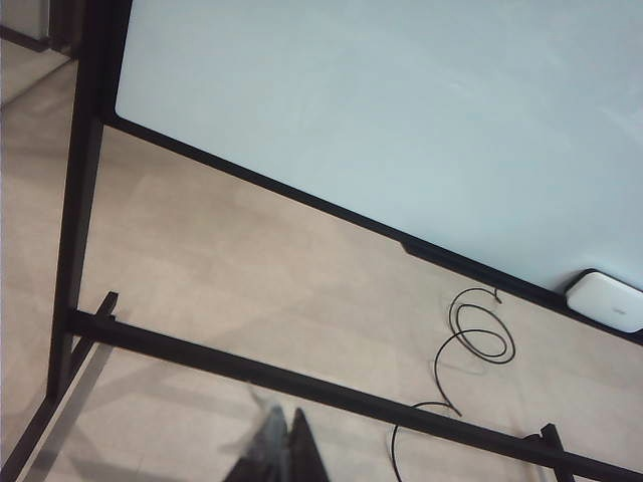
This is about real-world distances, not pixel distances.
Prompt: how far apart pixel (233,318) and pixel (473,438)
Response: About 26.7 in.

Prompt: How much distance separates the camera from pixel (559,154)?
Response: Close to 20.3 in.

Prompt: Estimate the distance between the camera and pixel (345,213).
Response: That's 22.8 in.

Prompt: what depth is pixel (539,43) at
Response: Pixel (539,43) sits about 17.5 in away.

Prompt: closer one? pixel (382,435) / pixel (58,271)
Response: That's pixel (58,271).

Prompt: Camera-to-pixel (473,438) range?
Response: 33.8 in from the camera.

